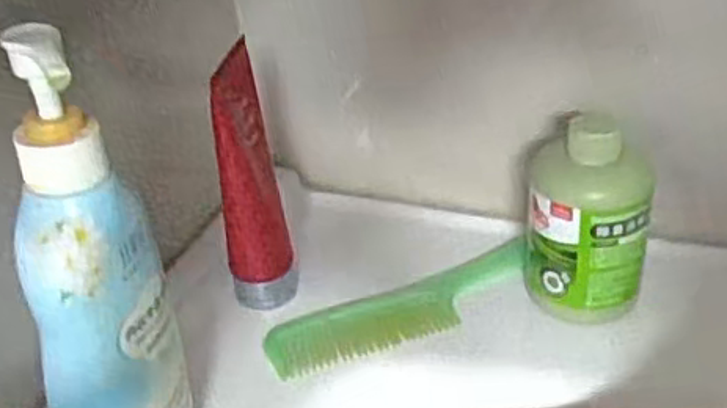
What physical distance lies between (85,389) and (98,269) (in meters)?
0.061

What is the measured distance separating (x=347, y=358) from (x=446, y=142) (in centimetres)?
18.8

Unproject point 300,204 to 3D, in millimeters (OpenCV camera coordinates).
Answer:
(-45, 1, 660)

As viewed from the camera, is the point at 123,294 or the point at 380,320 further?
the point at 380,320

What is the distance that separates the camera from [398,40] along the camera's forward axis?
0.580m

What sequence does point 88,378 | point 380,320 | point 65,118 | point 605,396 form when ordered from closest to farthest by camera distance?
point 65,118 < point 88,378 < point 605,396 < point 380,320

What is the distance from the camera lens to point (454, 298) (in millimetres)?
537

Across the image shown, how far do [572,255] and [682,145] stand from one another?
153mm

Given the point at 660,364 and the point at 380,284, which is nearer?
the point at 660,364

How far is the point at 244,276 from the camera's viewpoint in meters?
0.535

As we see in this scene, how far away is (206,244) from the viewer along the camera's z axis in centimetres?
57.2

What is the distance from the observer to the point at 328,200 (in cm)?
65.0

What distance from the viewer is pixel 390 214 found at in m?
0.631

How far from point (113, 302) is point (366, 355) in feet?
0.577

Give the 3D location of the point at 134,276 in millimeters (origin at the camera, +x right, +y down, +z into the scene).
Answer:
(-93, 30, 375)

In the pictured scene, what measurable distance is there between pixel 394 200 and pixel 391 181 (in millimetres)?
14

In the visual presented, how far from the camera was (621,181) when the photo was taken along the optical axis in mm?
463

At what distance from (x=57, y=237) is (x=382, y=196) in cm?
32.3

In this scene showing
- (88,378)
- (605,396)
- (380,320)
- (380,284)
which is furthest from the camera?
(380,284)

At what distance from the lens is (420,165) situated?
0.628 m

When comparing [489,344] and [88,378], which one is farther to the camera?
[489,344]

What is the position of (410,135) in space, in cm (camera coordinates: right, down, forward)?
(3.3, -4.7, 61.1)

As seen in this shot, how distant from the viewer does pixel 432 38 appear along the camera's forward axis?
1.940 feet
